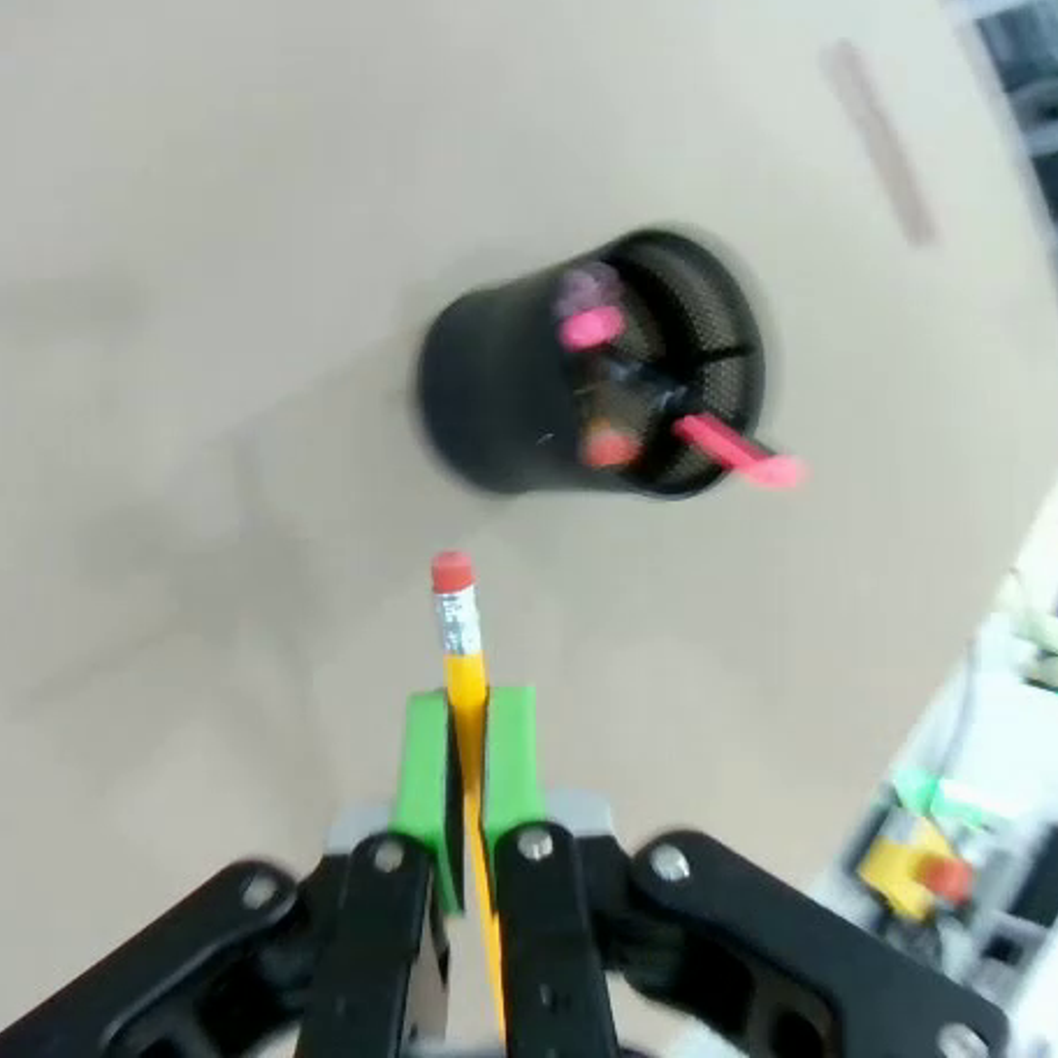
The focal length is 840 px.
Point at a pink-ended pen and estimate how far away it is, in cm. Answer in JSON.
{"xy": [778, 472], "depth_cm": 24.5}
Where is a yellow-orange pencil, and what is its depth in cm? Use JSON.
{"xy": [453, 588], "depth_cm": 14.5}
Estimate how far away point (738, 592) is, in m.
0.398
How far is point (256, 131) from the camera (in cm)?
27.4
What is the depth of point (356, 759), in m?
0.311
